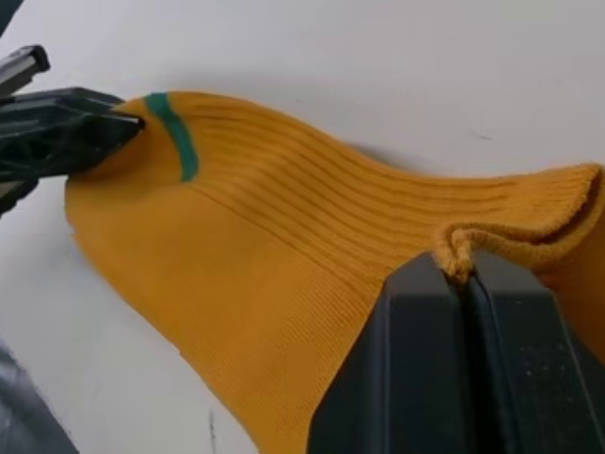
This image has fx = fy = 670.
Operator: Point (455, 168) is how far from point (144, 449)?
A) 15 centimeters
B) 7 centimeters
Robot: A
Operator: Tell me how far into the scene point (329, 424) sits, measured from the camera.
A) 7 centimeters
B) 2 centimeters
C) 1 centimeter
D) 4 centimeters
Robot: A
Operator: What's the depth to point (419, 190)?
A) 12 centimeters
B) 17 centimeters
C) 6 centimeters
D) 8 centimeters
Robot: B
